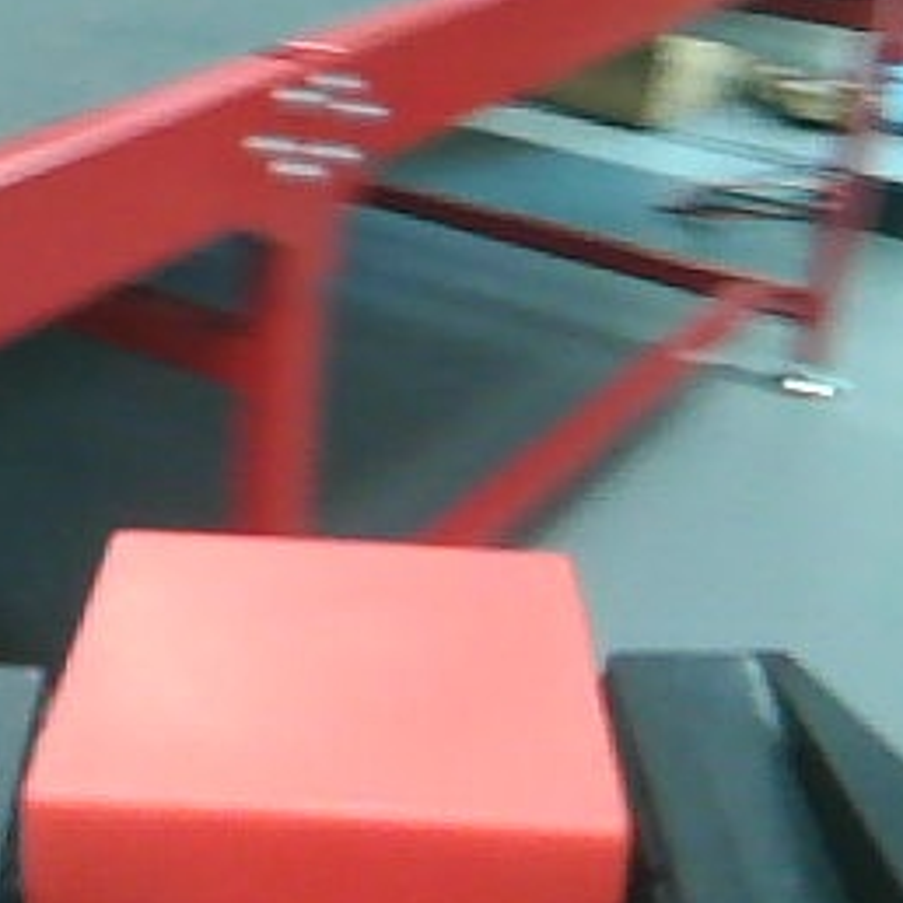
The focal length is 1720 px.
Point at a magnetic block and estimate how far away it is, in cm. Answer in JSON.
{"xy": [330, 831], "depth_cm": 9.8}
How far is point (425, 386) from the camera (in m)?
2.448
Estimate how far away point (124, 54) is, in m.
1.104
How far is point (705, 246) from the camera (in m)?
2.940
